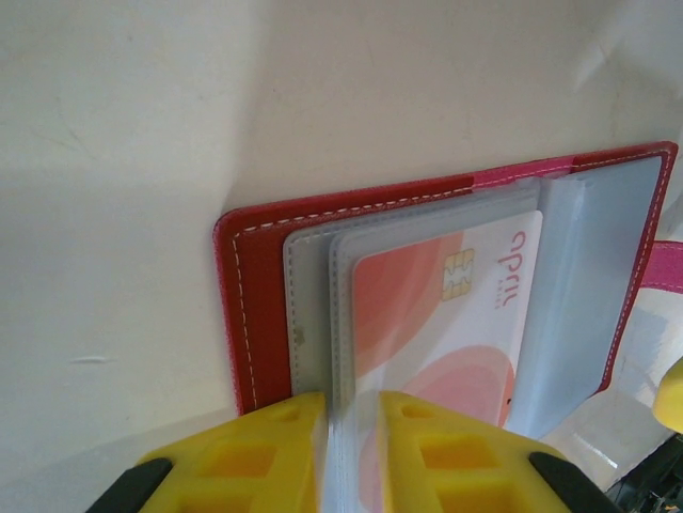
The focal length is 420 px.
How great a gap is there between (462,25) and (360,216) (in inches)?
1.69

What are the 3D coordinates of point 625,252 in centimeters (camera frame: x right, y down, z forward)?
(9.5, -0.1, 13.9)

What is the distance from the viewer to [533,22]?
0.092 meters

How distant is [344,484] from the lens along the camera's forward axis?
0.099 meters

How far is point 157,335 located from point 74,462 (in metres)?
0.027

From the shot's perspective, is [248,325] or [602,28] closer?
[248,325]

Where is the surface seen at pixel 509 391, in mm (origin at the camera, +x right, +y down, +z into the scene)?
(51, 41, 127)

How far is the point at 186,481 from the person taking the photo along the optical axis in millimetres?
59

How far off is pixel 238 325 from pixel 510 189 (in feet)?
0.232

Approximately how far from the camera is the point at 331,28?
68 mm

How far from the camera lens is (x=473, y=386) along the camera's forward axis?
113 millimetres

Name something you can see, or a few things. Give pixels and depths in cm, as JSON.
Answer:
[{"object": "card holder", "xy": [256, 310], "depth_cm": 7.6}, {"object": "smooth credit card", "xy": [480, 310], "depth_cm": 10.3}]

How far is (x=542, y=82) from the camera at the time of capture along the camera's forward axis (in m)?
0.101

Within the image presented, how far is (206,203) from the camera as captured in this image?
6.8cm

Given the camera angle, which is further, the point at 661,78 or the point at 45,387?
the point at 661,78

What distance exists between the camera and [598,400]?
0.682 ft

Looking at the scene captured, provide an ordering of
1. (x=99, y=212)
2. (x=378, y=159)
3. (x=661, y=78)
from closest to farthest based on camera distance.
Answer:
(x=99, y=212) → (x=378, y=159) → (x=661, y=78)

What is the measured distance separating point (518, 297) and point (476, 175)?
0.036 meters
